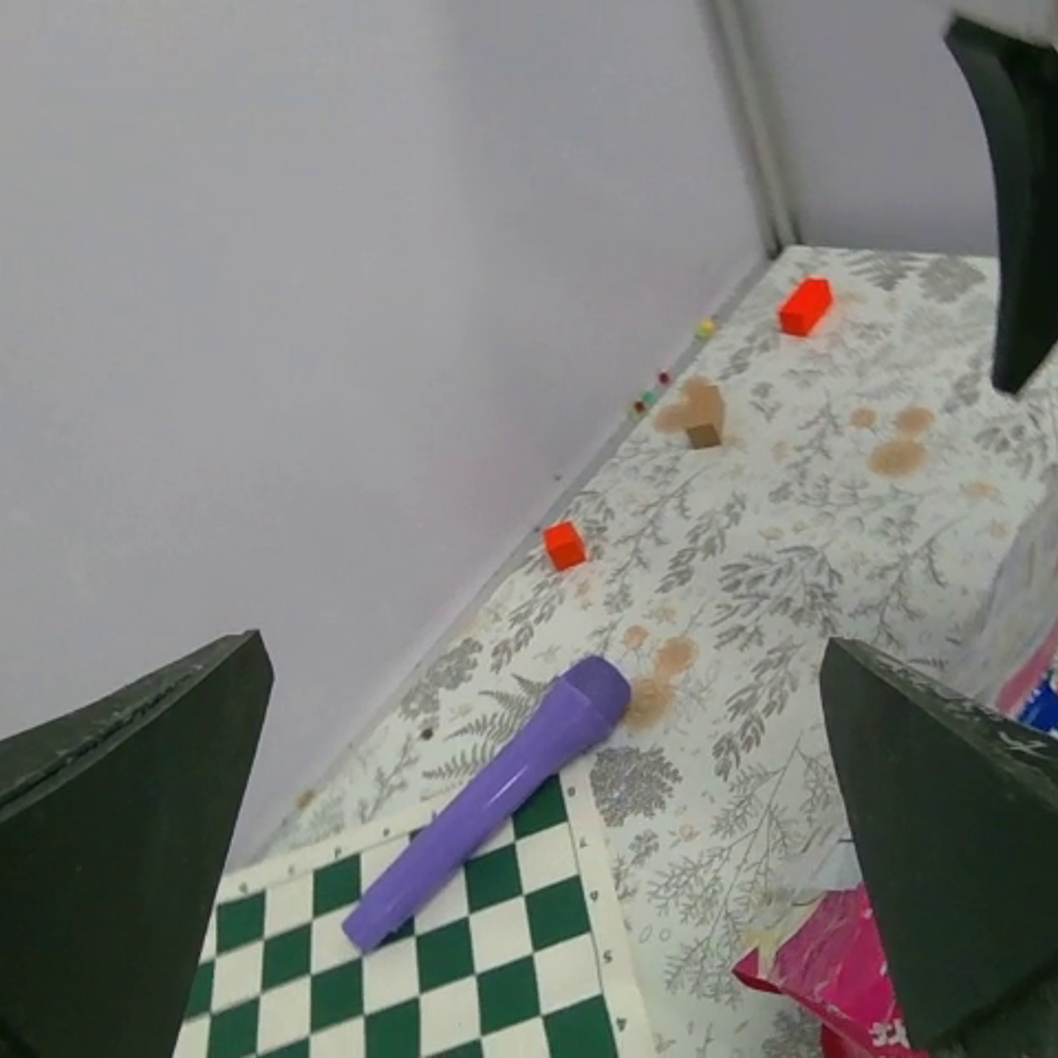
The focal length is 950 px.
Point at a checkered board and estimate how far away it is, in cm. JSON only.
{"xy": [499, 979], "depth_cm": 54.3}
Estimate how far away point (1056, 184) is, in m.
0.250
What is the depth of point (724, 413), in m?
0.810
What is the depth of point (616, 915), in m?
0.542
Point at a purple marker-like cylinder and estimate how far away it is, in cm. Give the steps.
Location: (585, 704)
Endpoints: (350, 938), (618, 670)
Size in pixels = sqrt((618 - 350)**2 + (938 - 670)**2) = 379 px
Real size ~ 23.3 cm
Depth = focal length * real size / size in pixels = 950 * 23.3 / 379 = 58.4 cm
